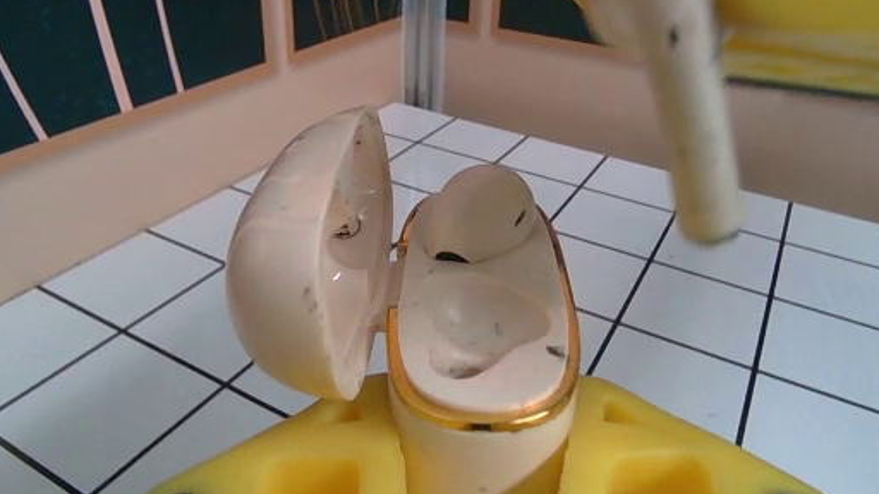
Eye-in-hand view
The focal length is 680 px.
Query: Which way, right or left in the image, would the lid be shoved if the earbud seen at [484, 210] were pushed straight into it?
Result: Left
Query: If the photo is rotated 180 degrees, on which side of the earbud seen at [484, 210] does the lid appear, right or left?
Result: Right
